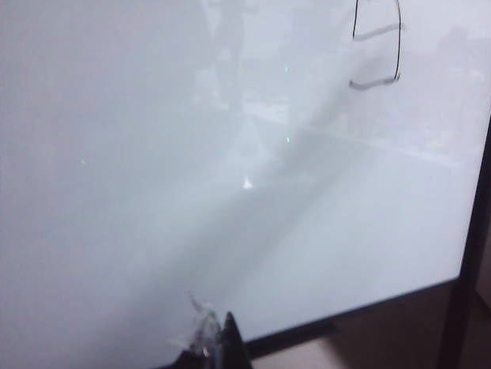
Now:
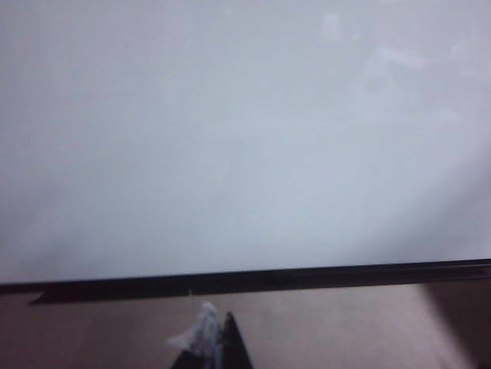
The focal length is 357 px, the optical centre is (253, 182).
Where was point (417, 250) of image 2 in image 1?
[278, 322]
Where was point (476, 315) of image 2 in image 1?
[356, 338]
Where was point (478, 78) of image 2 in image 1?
[296, 190]
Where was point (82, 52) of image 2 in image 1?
out of view
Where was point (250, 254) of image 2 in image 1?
[133, 359]
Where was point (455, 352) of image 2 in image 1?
out of view
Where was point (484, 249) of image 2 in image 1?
[328, 308]
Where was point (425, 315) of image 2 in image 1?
[316, 348]
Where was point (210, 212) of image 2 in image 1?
[88, 331]
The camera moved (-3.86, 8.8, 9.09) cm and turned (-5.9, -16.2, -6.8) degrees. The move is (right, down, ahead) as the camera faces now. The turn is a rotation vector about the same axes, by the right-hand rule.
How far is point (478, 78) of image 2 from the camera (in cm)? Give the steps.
Match in image 1: (296, 190)
Lens distortion: small
Without the rotation = (296, 190) rotated by (5.9, 16.2, 6.8) degrees = (406, 164)
Parallax in y = 164 - 78 = 86 px
Pixels from centre = 164 - 182 = -18 px
Depth = (focal length · move down - pixels from centre · move ahead) / parallax = (357 · 8.8 - (-18) · 9.09) / 86 = (3141.6 - (-163.62)) / 86 = 3305.22 / 86 = 38.4 cm
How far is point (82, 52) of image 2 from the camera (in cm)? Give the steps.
Match in image 1: out of view, so can't triangulate
Depth by eye ≈ 36.7 cm
